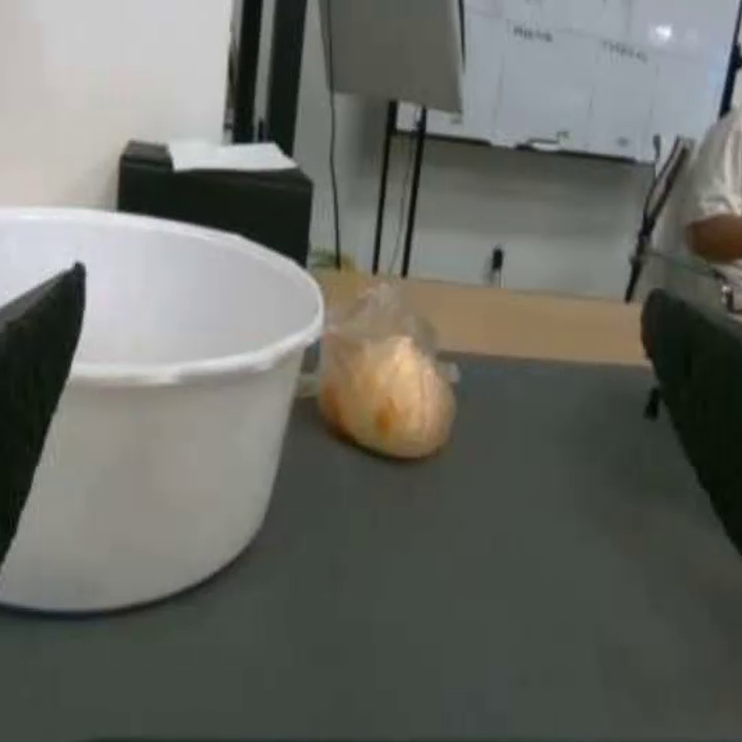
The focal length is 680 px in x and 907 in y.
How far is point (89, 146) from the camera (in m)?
0.782
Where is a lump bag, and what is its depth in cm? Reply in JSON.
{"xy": [387, 390], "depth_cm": 43.3}
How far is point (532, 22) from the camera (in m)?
2.873
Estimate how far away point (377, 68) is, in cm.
197.4
